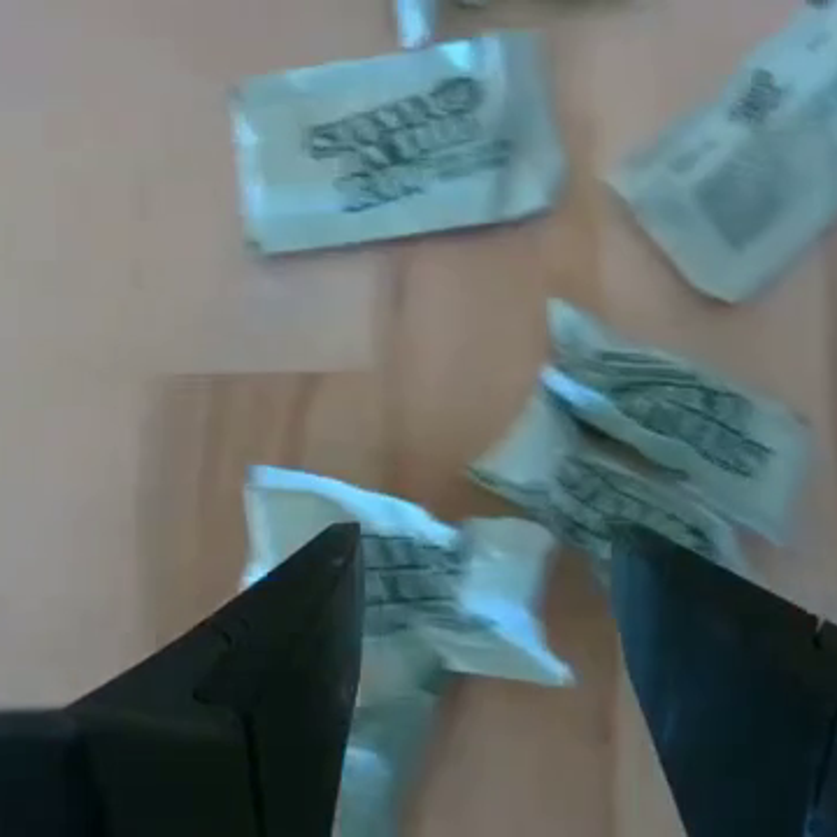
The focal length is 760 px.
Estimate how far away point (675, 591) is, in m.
0.085
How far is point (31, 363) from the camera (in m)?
0.136
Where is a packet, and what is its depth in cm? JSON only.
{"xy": [754, 173], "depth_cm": 14.2}
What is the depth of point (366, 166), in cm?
13.8
